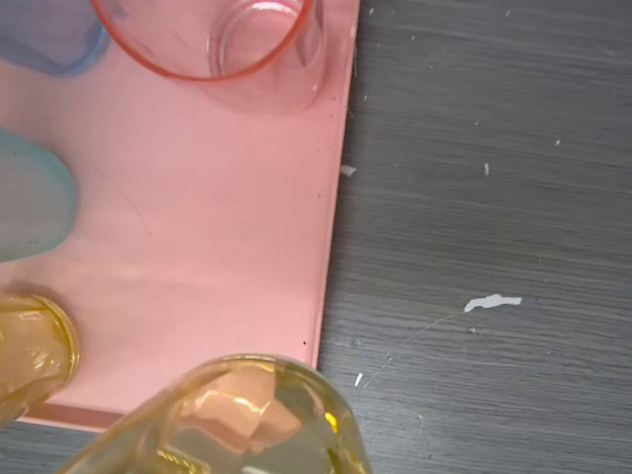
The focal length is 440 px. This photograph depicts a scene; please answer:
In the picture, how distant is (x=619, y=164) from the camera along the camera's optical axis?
0.224 meters

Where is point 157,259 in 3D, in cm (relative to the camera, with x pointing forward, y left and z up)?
(27.6, 8.7, -1.5)

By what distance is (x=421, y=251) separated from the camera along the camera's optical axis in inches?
9.67

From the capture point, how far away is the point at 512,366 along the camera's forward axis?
0.232m

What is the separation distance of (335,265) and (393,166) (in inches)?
2.44

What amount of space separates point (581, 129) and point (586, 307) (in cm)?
9.4

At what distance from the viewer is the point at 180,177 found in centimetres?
27.4

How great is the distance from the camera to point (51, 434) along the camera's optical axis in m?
0.287

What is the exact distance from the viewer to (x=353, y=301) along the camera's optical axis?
0.253 meters

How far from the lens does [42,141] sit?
0.949ft

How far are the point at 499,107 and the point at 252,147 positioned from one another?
0.456 ft

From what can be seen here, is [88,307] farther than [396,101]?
Yes

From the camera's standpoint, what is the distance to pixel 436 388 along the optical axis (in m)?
0.241

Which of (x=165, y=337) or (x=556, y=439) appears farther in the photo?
(x=165, y=337)

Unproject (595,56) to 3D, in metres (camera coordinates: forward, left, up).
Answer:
(0.229, -0.153, 0.093)

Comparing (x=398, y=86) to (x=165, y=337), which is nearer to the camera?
(x=398, y=86)

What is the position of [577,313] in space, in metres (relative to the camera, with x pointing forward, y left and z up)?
(0.226, -0.149, -0.040)

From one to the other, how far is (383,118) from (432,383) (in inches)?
5.67

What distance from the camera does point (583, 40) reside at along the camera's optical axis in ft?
0.757

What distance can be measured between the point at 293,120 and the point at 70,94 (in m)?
0.123

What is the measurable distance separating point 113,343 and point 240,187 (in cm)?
11.4
